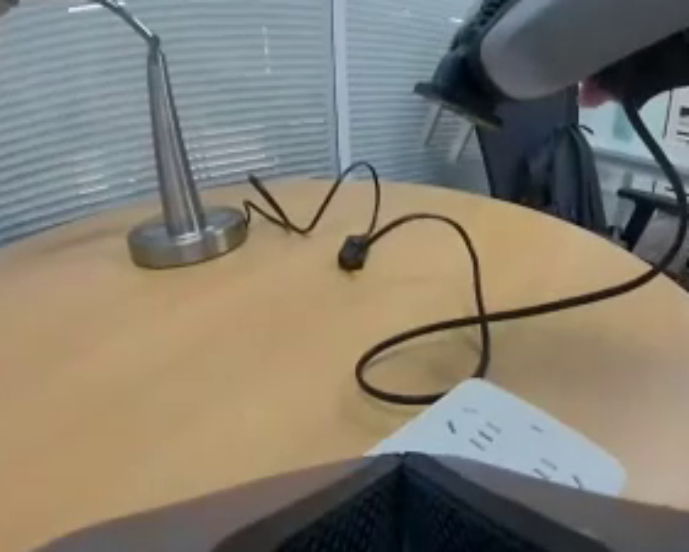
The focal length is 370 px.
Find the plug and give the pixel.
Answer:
(462,94)

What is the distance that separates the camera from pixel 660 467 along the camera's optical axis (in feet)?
0.435

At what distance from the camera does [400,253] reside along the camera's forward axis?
0.399m

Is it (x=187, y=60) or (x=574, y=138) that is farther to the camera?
(x=574, y=138)

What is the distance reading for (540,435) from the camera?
141 mm

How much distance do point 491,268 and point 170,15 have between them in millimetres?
756

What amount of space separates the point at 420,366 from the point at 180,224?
330mm

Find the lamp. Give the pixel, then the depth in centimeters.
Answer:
[170,160], 40.0 centimeters

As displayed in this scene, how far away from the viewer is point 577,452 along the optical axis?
0.428 ft

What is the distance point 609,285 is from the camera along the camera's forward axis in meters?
0.300

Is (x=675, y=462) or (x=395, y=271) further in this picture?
(x=395, y=271)

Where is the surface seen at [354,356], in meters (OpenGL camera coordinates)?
(0.006, -0.054, -0.243)

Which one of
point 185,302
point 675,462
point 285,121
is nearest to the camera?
point 675,462

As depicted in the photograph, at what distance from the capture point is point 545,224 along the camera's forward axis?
1.519ft

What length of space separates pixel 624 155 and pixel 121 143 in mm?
1385

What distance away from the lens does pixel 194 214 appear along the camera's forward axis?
429 millimetres

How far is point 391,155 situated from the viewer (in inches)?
39.72

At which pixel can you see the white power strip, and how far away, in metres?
(513, 442), 0.140 metres

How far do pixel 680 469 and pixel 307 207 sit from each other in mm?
564

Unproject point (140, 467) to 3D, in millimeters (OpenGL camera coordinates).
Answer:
(-109, -99, -174)
